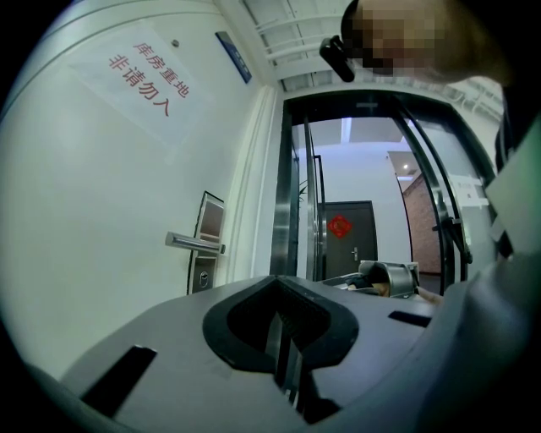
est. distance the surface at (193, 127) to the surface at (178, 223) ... 22.3 centimetres
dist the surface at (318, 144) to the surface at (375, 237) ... 291.7 centimetres
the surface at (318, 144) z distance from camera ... 333.4 centimetres
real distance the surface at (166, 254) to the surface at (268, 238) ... 40.0 centimetres
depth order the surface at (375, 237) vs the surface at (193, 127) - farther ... the surface at (375, 237)
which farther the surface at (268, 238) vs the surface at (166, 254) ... the surface at (268, 238)
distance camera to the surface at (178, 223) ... 22.1 centimetres
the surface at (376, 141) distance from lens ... 273.6 centimetres
